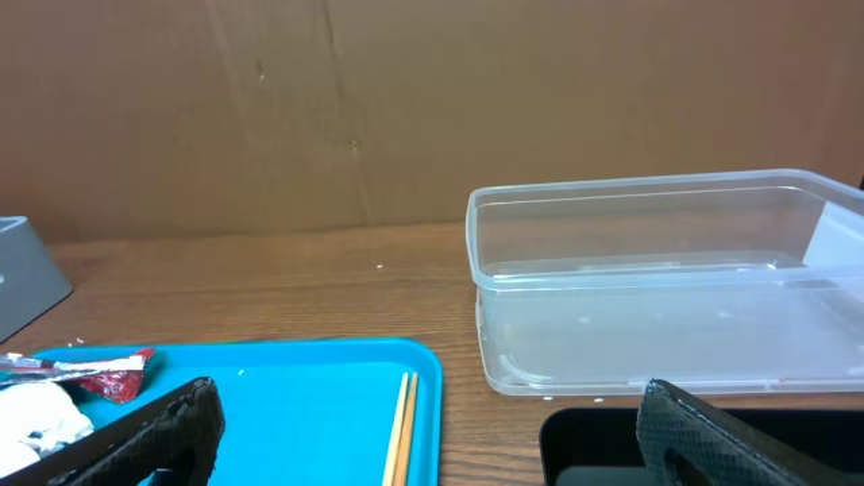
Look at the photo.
To grab the large teal tray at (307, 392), do I steer left or right? Reply in plain English. Answer: Relative to the gripper, the large teal tray is on the left.
how far forward along the approach axis is the large teal tray relative to the finger tips
(in millimeters) Reply in plain English. Answer: Projected onto the approach axis, the distance from the fingertips to the large teal tray comes to 202 mm.
